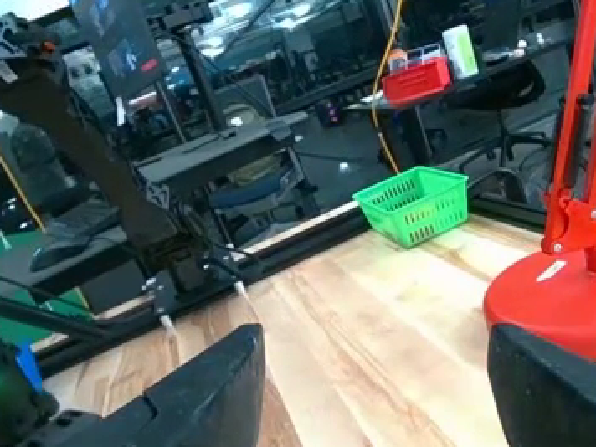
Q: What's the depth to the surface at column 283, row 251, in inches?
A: 32.1
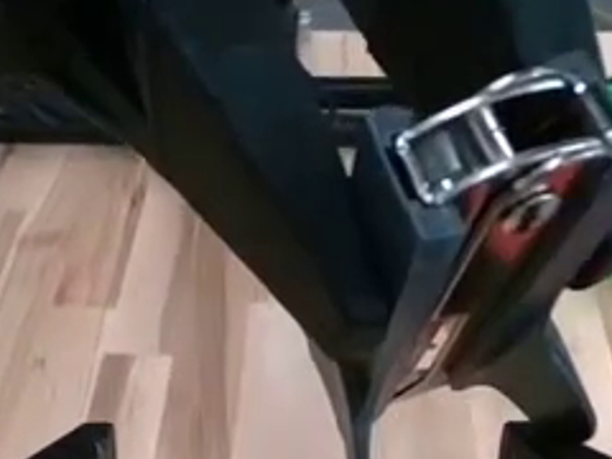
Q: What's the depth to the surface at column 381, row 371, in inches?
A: 3.1
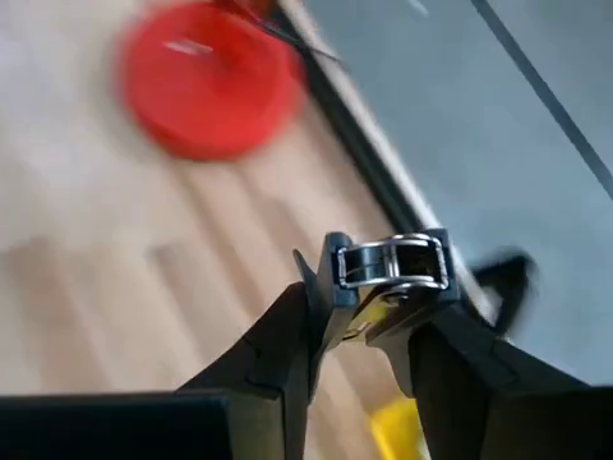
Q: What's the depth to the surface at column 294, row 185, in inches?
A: 13.8
